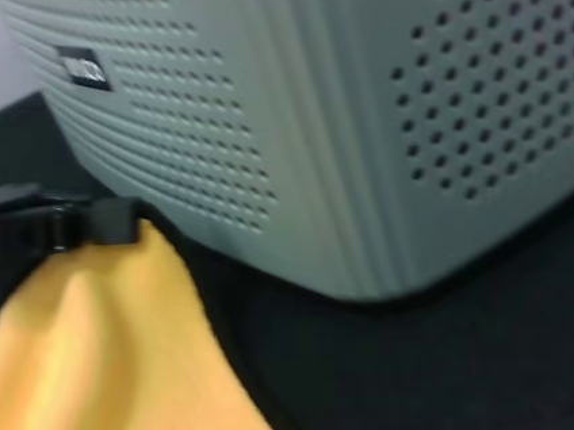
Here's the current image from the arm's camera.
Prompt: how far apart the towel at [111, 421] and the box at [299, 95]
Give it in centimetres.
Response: Somewhere around 13.6 centimetres.

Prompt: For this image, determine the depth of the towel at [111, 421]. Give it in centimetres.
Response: It's about 29.6 centimetres away.

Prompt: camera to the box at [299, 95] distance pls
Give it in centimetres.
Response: The box at [299, 95] sits about 27.5 centimetres away.

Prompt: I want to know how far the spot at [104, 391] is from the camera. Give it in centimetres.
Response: Roughly 30.2 centimetres.

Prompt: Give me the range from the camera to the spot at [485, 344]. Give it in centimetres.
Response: Somewhere near 29.5 centimetres.

